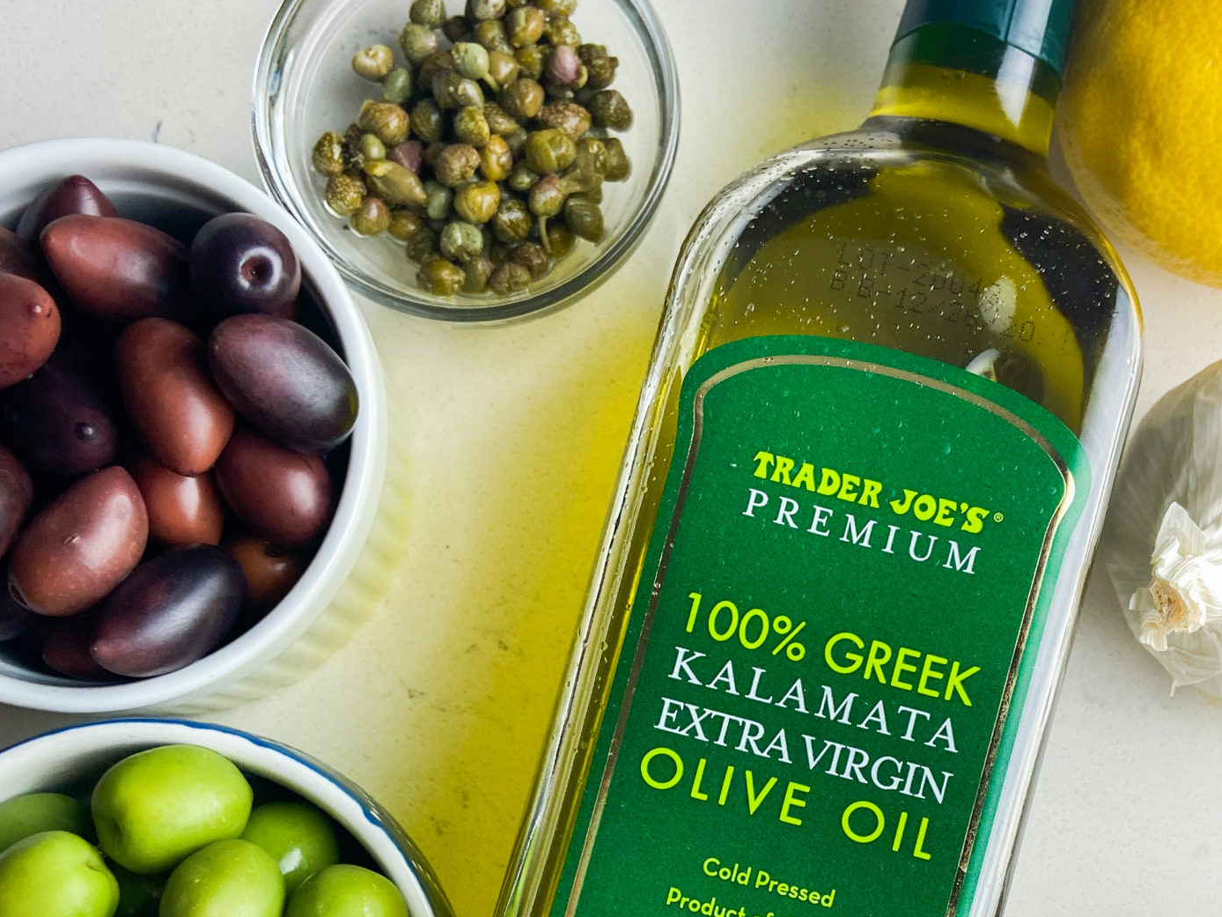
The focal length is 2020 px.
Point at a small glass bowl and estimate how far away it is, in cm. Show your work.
Location: (382, 11)
Opposite edges: (269, 34), (675, 137)
Size in pixels = sqrt((675 - 269)**2 + (137 - 34)**2) = 419 px
Actual size ~ 7.4 cm
Depth = focal length * actual size / size in pixels = 2020 * 7.4 / 419 = 35.7 cm
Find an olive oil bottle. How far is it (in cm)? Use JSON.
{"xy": [759, 850], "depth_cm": 30.2}
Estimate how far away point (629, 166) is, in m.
0.351
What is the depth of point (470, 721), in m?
0.368
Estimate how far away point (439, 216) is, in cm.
34.0
